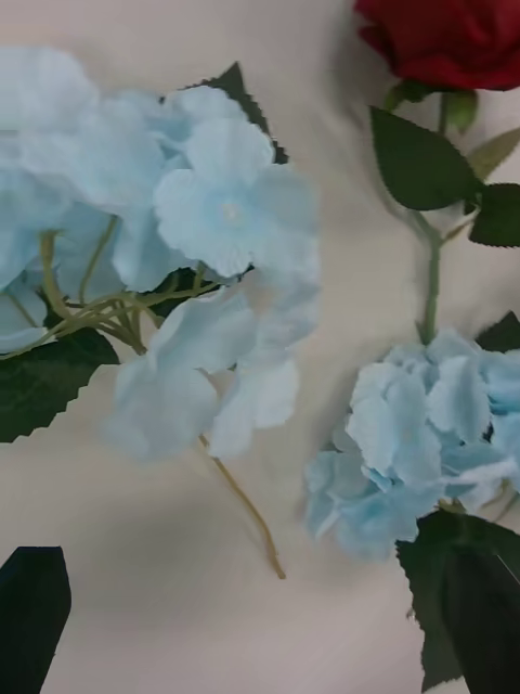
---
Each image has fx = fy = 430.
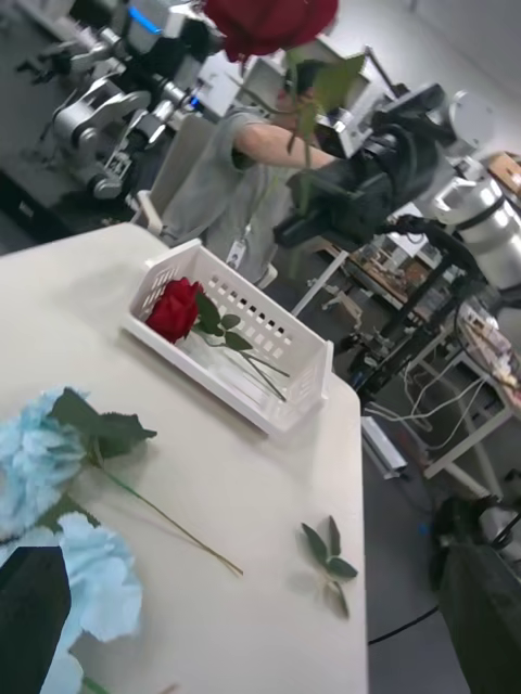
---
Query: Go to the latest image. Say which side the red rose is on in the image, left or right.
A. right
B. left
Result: B. left
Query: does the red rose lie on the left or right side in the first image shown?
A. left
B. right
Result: B. right
